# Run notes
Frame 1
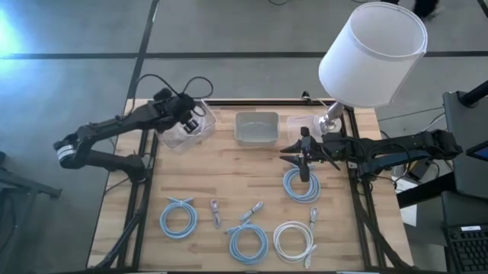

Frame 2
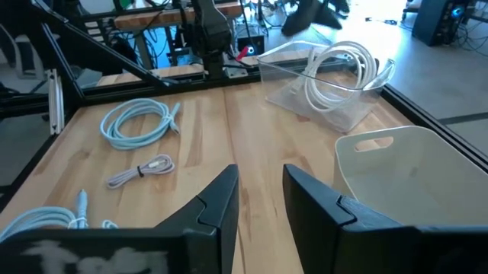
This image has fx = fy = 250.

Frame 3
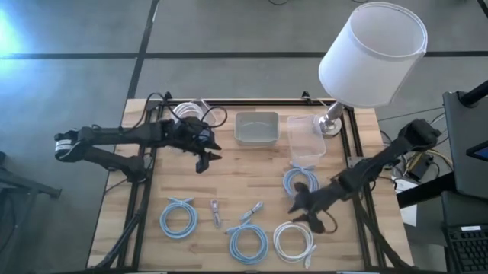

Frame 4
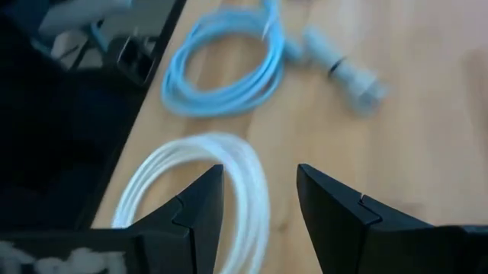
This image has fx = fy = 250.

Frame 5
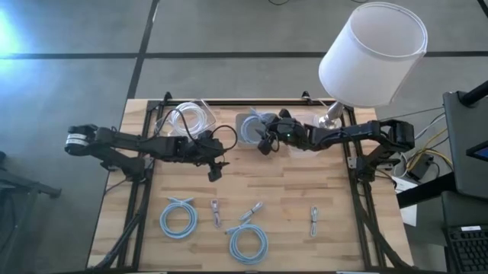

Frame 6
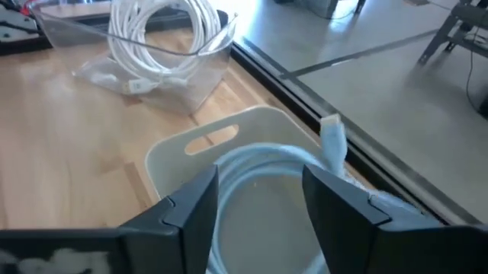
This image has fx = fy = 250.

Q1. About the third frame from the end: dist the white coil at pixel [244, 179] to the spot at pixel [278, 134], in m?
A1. Straight line: 0.053 meters.

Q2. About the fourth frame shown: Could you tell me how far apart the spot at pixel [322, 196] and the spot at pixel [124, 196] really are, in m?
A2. Approximately 0.195 meters.

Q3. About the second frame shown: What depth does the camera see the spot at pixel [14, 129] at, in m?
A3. The camera is 0.592 meters from the spot at pixel [14, 129].

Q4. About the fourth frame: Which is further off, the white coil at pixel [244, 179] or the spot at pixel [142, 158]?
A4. The spot at pixel [142, 158] is the more distant one.

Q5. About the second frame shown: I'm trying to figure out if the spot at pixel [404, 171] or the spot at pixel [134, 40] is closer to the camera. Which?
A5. The spot at pixel [404, 171], by the look of it.

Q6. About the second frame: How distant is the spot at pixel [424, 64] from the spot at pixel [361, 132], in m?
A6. I'd say 2.664 meters.

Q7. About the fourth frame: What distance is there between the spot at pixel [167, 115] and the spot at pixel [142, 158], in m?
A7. 0.054 meters or so.

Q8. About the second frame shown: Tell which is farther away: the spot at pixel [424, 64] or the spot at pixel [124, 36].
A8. That would be the spot at pixel [424, 64].

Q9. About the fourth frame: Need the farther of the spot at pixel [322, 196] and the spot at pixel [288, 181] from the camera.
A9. I'd go with the spot at pixel [288, 181].

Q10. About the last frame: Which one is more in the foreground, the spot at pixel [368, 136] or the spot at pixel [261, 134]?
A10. Pretty sure it's the spot at pixel [261, 134].

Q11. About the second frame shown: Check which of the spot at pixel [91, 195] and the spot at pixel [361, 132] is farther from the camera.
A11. The spot at pixel [361, 132], I'd say.

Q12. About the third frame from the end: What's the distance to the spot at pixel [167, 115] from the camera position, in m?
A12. Close to 0.274 meters.

